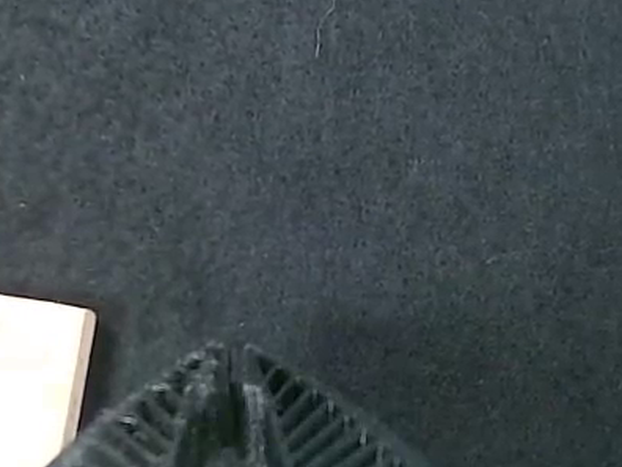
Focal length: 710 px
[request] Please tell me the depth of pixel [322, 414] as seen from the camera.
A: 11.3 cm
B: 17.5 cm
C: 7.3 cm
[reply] A: 11.3 cm
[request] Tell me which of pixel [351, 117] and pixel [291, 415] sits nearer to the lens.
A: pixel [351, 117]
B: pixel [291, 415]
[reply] B: pixel [291, 415]
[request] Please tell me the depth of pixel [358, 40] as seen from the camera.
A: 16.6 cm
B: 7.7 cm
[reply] A: 16.6 cm
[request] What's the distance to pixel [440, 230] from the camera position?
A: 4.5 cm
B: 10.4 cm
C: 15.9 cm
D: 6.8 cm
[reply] C: 15.9 cm
